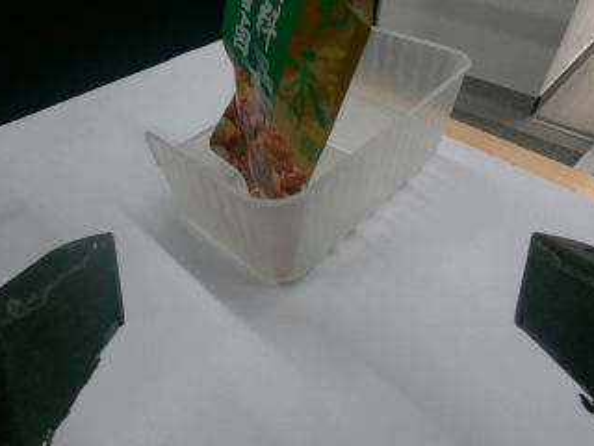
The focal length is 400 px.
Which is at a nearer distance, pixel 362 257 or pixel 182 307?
pixel 182 307

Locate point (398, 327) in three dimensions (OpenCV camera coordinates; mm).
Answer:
(64, 67, 260)

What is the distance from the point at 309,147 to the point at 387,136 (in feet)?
0.214

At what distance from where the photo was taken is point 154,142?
10.25 inches

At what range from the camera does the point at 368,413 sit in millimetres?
224

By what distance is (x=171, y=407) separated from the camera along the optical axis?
229 millimetres

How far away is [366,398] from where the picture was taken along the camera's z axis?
230mm

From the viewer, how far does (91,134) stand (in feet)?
1.400

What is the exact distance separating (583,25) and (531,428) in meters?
1.823

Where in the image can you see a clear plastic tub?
(299, 231)

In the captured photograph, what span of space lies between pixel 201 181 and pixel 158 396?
0.130m

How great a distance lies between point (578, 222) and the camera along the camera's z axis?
1.045 feet

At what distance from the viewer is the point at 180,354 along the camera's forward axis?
0.251m

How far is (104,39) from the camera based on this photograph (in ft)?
3.292

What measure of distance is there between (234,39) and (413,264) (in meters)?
0.203

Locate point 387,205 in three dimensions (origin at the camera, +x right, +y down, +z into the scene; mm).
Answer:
(74, -15, 337)

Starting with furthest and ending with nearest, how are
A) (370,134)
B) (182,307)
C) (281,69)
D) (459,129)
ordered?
(459,129) → (370,134) → (182,307) → (281,69)

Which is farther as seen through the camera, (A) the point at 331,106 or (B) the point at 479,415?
(B) the point at 479,415
